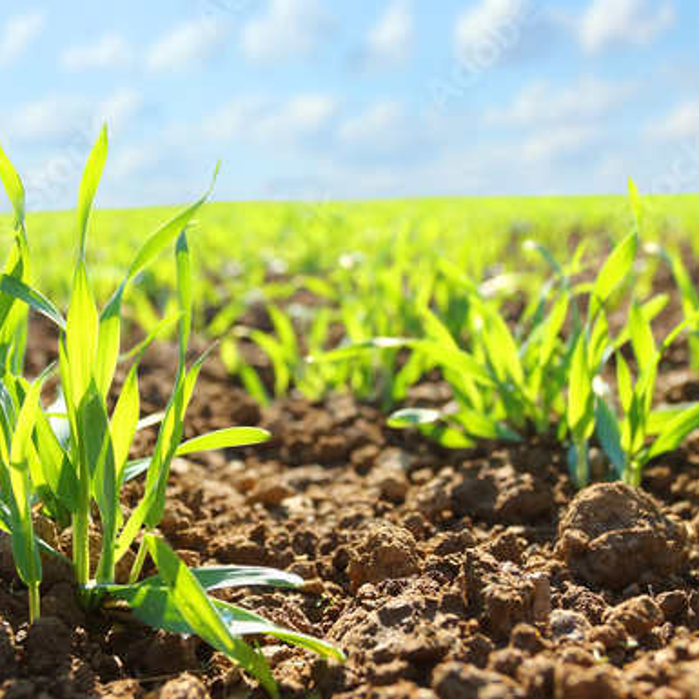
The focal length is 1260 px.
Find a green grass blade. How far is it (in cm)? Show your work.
Location: (24, 496)
Edge pixels: (28, 389), (31, 620)
Apparent span = sqrt((31 - 28)^2 + (620 - 389)^2) = 231 px
Real span ≈ 7.4 cm
Distance from the camera = focal length * real span / apparent span = 1260 * 7.4 / 231 = 40.4 cm
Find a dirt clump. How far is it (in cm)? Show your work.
Location: (620, 538)
Edge pixels: (560, 531), (687, 543)
Apparent span = sqrt((687 - 560)^2 + (543 - 531)^2) = 128 px
Real span ≈ 4.8 cm
Distance from the camera = focal length * real span / apparent span = 1260 * 4.8 / 128 = 47.2 cm
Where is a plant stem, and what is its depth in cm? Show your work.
Location: (82, 541)
Edge pixels: (82, 474), (82, 607)
Apparent span = 607 - 474 = 133 px
Real span ≈ 4.6 cm
Distance from the camera = focal length * real span / apparent span = 1260 * 4.6 / 133 = 43.6 cm
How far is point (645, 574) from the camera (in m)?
0.462
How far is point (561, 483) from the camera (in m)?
0.578
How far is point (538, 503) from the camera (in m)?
0.550
